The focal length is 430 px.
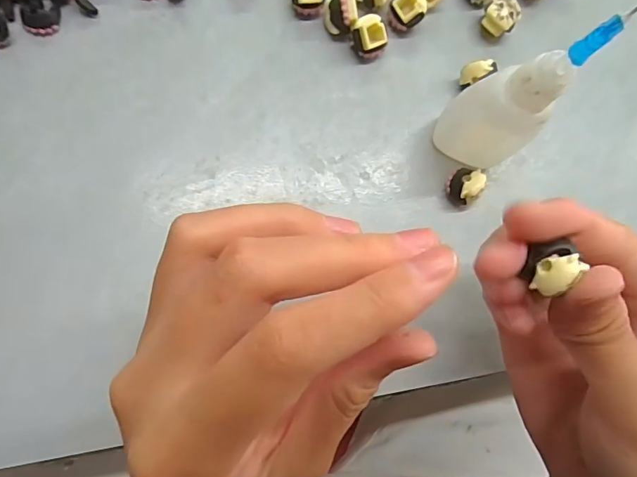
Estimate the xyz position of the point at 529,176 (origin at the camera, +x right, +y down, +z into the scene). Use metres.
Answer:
(0.103, -0.030, 0.214)

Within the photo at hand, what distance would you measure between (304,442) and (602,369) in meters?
0.094

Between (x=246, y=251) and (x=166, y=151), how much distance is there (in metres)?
0.116

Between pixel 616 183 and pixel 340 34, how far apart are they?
0.155 meters

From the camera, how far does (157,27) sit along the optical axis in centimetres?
20.0

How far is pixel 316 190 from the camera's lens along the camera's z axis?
201 mm

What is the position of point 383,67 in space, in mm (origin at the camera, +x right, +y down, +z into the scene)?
(31, -83, 214)

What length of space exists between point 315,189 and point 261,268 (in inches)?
4.29

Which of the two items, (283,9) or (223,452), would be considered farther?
(283,9)

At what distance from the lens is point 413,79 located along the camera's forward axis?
0.215 m

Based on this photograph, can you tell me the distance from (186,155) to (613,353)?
0.177 m

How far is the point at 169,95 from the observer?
0.643 feet

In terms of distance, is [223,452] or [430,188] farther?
[430,188]

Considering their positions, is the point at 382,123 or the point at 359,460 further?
the point at 359,460

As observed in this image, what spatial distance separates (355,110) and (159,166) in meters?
0.094

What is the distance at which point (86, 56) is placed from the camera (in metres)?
0.195

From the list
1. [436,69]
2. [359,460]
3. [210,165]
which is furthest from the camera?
[359,460]

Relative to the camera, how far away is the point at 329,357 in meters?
0.088

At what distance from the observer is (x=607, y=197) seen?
0.711ft

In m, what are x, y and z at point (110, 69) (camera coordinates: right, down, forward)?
(-0.092, -0.075, 0.195)

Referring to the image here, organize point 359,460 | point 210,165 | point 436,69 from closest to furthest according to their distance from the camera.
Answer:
point 210,165
point 436,69
point 359,460

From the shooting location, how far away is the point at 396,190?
8.08 inches

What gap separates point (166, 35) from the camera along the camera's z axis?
0.201 m
